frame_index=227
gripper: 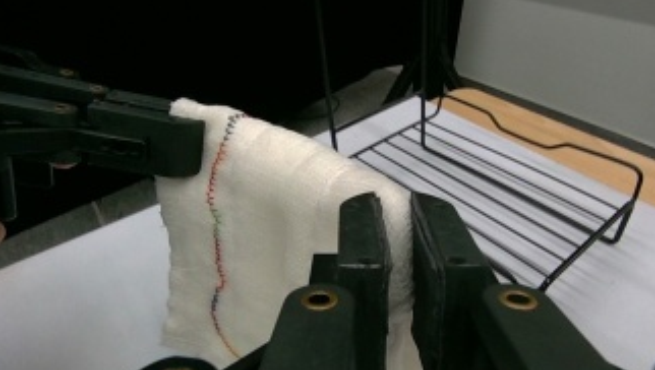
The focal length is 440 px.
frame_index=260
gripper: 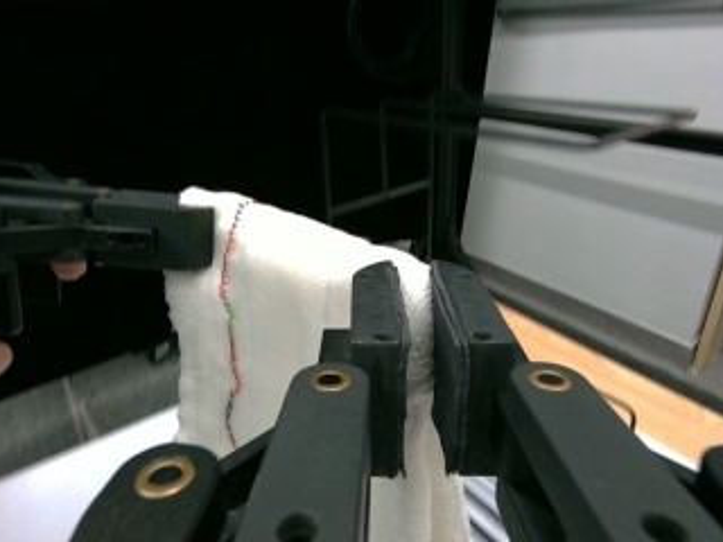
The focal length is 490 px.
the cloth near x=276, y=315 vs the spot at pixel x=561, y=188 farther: The spot at pixel x=561, y=188.
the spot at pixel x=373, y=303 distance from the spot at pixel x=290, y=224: 3.4 inches.
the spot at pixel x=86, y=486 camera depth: 15.1 inches.
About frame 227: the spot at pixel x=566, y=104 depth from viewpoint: 57.2 inches.
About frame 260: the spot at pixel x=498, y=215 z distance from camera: 69.3 inches.
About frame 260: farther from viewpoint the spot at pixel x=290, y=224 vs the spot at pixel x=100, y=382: The spot at pixel x=100, y=382.
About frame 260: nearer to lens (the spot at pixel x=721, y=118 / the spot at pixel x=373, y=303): The spot at pixel x=373, y=303.
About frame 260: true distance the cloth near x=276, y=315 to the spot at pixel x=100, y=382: 62.5 inches.
